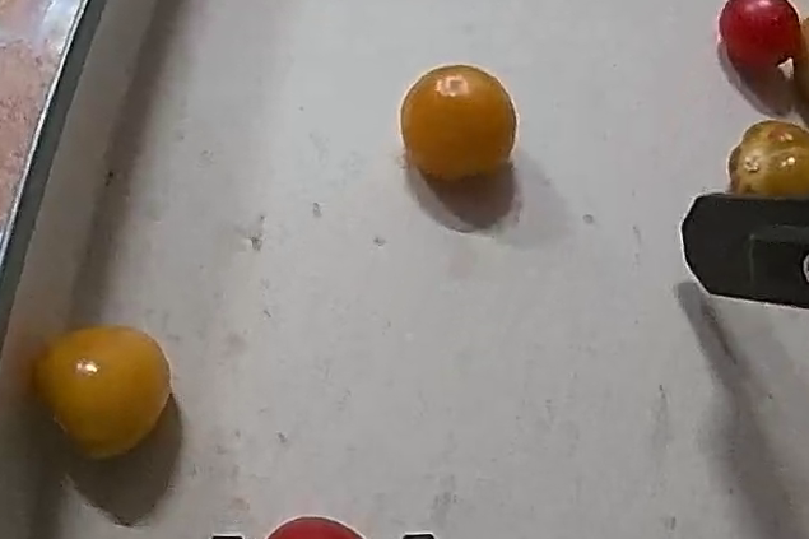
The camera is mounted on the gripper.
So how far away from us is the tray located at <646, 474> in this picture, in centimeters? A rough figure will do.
The camera is 14 centimeters from the tray located at <646, 474>.

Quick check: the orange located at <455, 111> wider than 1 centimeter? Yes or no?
Yes.

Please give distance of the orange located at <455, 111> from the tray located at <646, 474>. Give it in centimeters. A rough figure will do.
Looks like 7 centimeters.

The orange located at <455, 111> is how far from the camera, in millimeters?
I'd estimate 135 millimeters.

